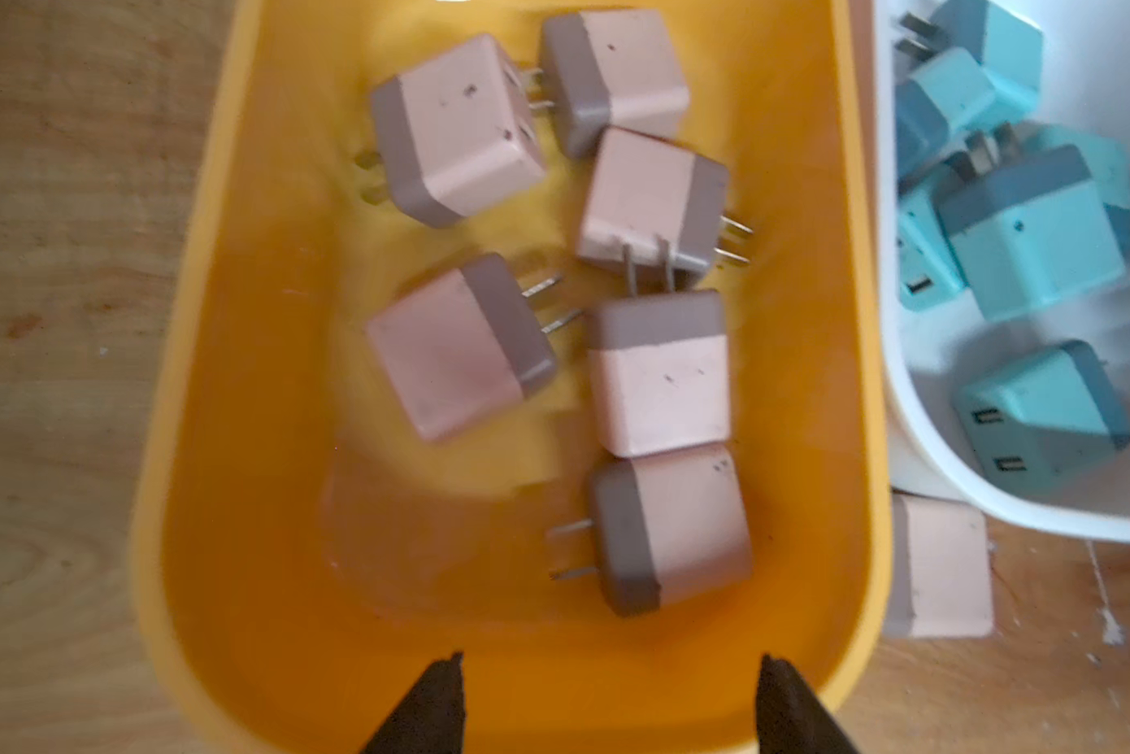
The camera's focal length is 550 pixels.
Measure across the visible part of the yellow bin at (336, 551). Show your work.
True size ~ 16.3 cm
Opposite edges: (167, 347), (876, 347)
Size in pixels = 876 - 167 = 709 px
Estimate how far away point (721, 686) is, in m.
0.14
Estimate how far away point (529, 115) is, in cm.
18.1
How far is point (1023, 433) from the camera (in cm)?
19.3
